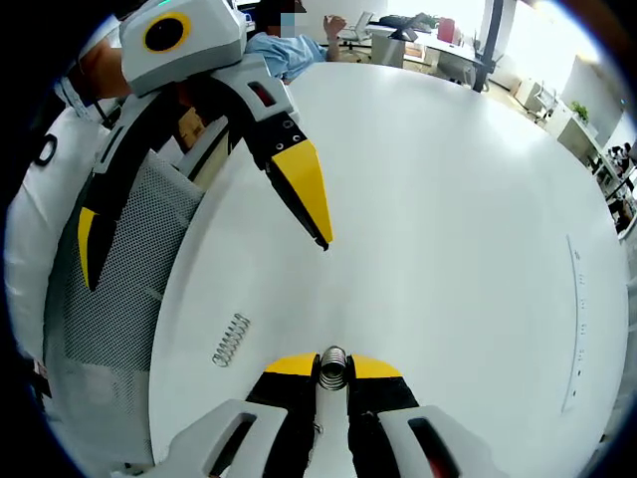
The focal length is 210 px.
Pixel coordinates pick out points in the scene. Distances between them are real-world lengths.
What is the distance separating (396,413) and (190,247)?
252 millimetres

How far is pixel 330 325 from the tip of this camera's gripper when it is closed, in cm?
4.8

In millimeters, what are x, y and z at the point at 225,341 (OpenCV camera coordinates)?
(-97, 82, 172)

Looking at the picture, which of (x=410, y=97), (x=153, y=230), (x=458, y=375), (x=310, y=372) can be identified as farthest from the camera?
(x=410, y=97)

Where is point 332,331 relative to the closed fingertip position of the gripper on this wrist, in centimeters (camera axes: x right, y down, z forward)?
(0.1, 0.3, 4.6)

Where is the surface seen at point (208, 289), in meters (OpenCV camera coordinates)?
(-0.123, 0.036, 0.193)

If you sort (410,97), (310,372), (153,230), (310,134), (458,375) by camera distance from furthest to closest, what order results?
(410,97)
(310,134)
(153,230)
(458,375)
(310,372)

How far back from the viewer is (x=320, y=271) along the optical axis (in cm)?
19.2

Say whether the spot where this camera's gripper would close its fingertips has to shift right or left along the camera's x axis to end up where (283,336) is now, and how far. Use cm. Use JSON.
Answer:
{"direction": "left", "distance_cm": 4.3}

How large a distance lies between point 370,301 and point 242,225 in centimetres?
15.4

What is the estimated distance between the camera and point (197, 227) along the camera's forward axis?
0.729 ft

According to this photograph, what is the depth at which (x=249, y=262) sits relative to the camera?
7.88 inches

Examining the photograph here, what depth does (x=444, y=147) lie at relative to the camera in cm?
24.5

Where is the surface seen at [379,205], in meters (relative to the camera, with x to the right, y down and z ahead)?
(0.055, -0.052, 0.213)

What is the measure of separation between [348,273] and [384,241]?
47 millimetres

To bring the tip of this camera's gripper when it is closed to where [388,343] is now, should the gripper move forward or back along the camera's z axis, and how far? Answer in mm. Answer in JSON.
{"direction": "forward", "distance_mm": 39}

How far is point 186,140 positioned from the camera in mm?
1124

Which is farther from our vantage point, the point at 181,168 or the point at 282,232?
the point at 181,168

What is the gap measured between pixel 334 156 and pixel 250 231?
137mm

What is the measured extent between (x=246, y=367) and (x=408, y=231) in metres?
0.203

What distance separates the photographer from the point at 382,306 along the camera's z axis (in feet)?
0.579

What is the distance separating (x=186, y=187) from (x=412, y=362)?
0.326m

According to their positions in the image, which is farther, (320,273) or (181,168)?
(181,168)

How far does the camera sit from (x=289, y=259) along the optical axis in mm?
198

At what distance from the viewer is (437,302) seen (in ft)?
0.567

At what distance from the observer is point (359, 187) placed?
223 mm

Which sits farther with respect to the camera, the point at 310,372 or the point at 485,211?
the point at 485,211
